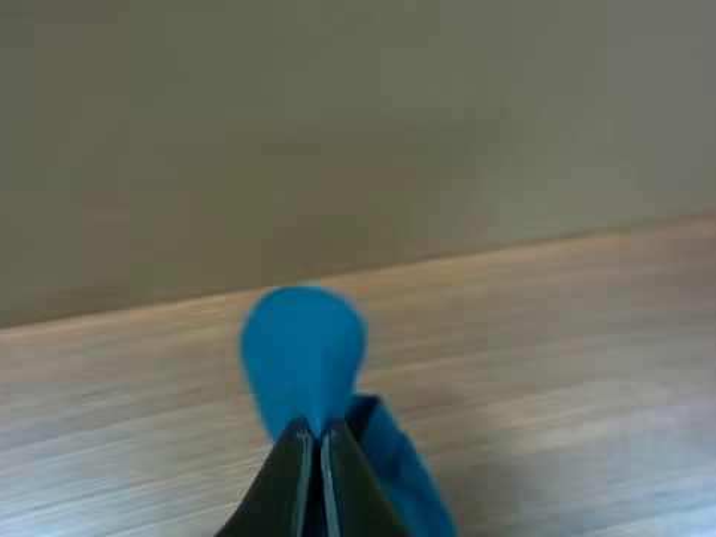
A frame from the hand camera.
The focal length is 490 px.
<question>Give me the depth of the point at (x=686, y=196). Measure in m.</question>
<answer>Roughly 0.468m from the viewpoint.</answer>
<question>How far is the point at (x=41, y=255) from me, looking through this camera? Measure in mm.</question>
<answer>323mm from the camera.</answer>
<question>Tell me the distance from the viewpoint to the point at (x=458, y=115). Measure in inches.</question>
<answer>Its depth is about 12.6in.</answer>
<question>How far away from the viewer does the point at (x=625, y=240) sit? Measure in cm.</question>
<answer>It's about 47.3cm away.</answer>
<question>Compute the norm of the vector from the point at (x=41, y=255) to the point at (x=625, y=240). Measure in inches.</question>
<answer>19.6in or so.</answer>
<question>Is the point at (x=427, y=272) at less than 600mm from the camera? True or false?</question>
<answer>True</answer>
